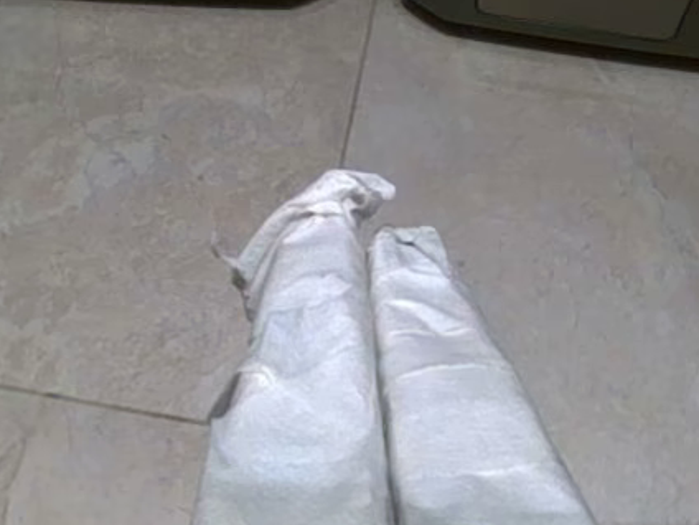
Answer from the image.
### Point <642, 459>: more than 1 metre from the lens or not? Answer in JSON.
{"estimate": false}

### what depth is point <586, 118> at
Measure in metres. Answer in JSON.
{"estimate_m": 0.954}

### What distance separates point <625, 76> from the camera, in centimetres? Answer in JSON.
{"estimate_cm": 97.7}

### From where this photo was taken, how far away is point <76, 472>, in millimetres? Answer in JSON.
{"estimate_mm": 785}

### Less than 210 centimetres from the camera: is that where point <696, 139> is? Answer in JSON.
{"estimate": true}

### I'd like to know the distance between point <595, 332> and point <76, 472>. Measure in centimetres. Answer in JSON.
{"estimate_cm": 41.5}

